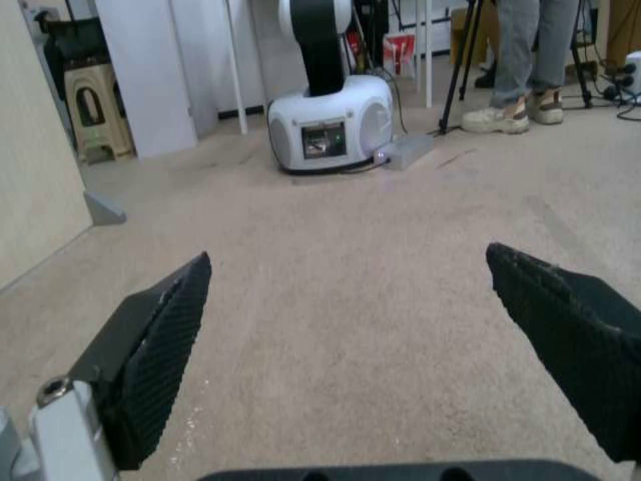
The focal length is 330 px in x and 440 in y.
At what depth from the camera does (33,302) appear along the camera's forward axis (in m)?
0.815

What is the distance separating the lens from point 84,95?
1.940 meters

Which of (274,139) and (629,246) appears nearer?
(629,246)

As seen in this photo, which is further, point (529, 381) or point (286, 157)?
point (286, 157)

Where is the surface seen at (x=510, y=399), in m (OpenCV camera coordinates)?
(0.275, 0.170, 0.463)

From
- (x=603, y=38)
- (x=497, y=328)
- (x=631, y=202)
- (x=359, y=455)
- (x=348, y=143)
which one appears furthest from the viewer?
(x=603, y=38)

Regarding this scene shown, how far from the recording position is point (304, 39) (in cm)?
105.0

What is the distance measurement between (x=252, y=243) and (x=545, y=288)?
2.741 ft

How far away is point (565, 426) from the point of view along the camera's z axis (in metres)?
0.424

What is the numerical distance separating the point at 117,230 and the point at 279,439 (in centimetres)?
91.9

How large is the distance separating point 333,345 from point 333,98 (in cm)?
72.3

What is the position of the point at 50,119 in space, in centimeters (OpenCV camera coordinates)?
(-79.9, -27.3, 95.7)

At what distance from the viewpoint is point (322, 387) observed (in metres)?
0.510

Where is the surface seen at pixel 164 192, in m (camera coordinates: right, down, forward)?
(-0.626, -0.150, 1.313)

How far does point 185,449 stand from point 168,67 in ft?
5.307

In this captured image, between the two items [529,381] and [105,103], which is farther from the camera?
[105,103]

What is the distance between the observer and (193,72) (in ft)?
5.878

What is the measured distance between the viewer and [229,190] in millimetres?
1215

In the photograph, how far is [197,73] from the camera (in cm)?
183.7

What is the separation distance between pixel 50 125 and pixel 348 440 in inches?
42.83

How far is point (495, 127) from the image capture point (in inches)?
49.98

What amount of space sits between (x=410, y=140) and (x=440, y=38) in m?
1.848

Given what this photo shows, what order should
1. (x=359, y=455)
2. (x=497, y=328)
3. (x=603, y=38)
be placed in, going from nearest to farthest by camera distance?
1. (x=359, y=455)
2. (x=497, y=328)
3. (x=603, y=38)
